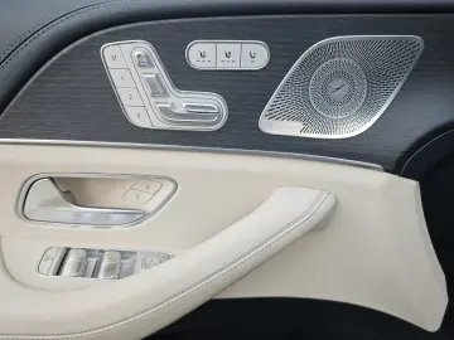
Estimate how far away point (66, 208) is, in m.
0.372
